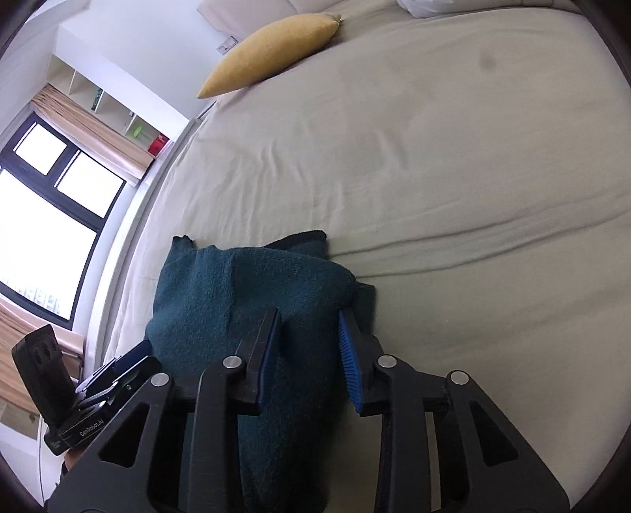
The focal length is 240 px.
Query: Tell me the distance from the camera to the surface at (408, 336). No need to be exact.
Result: In this image, the depth of the surface at (408, 336) is roughly 10 centimeters.
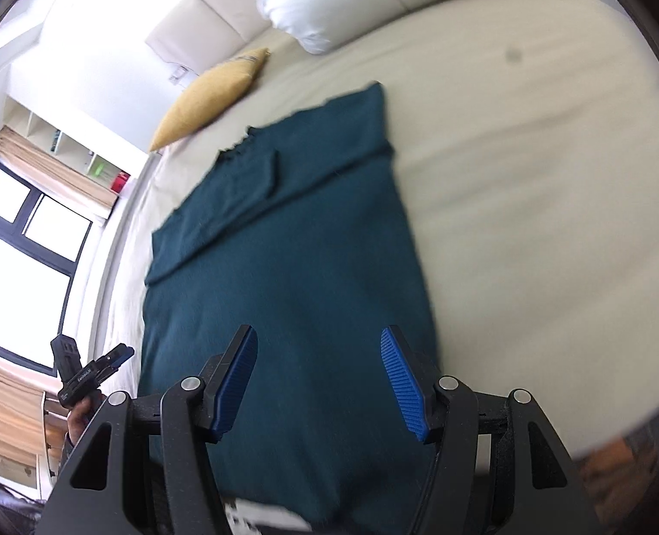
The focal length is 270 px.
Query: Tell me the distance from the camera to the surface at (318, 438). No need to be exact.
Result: In this image, the depth of the surface at (318, 438) is roughly 18 centimeters.
